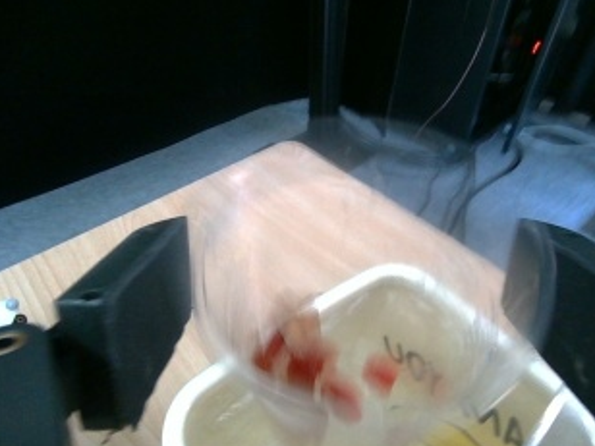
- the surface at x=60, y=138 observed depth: 1.2 m
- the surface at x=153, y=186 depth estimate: 1.3 m
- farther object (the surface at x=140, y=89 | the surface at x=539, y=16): the surface at x=539, y=16
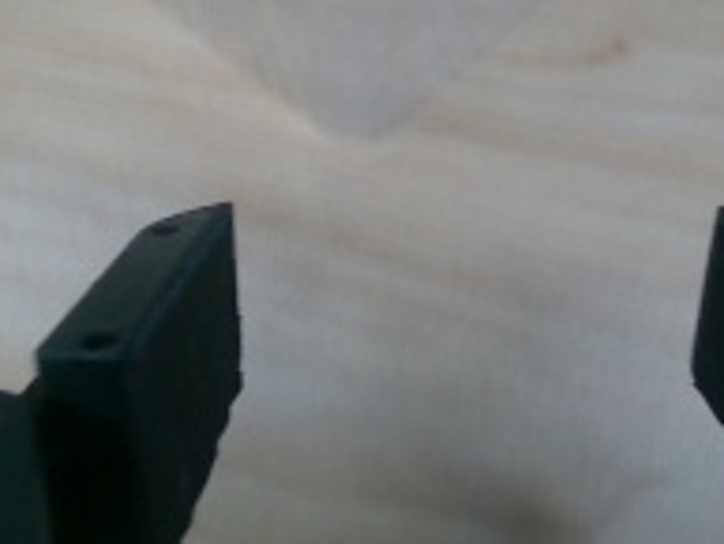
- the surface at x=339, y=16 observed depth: 0.2 m
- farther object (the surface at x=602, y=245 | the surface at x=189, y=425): the surface at x=602, y=245
